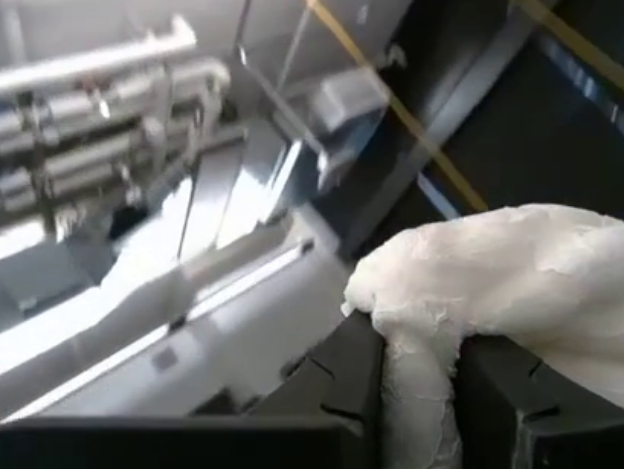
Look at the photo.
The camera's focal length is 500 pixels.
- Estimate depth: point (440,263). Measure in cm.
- Roughly 9.9 centimeters from the viewpoint.
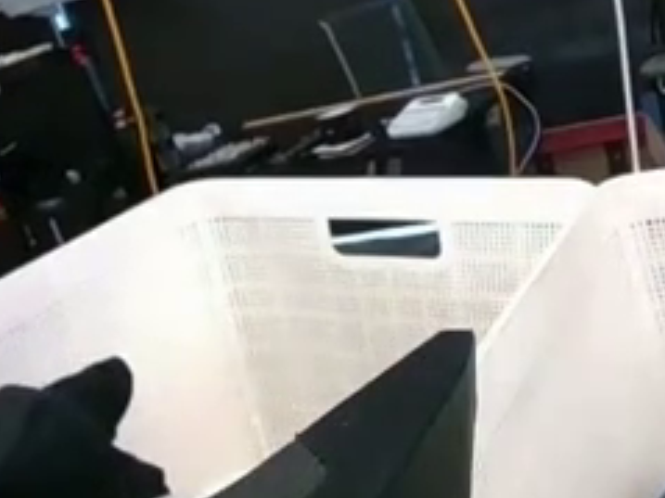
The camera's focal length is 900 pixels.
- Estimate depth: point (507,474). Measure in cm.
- Roughly 33.0 centimeters from the viewpoint.
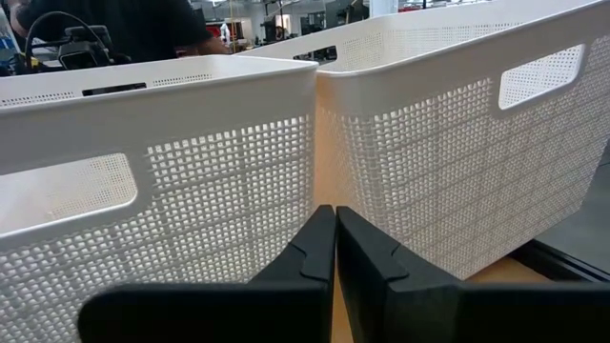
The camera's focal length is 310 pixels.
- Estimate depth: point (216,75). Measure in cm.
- Roughly 44.6 centimeters from the viewpoint.
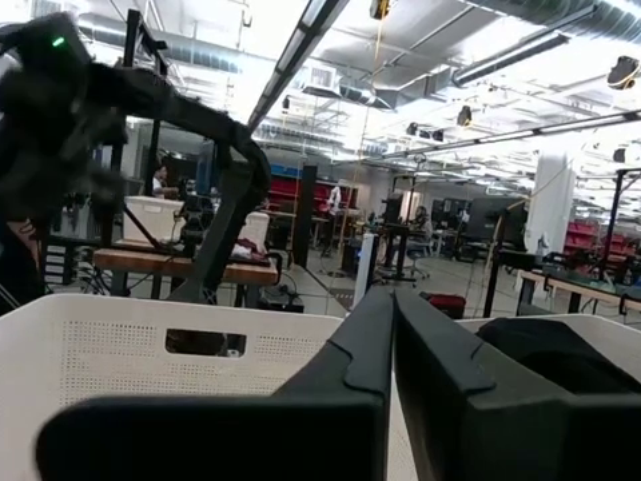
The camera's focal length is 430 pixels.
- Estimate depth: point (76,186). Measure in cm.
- Roughly 43.4 centimeters from the viewpoint.
